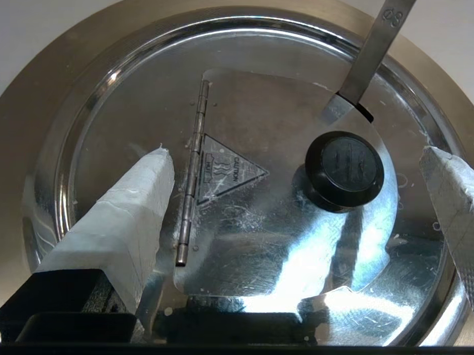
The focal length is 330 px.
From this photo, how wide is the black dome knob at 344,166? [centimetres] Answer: 4.2
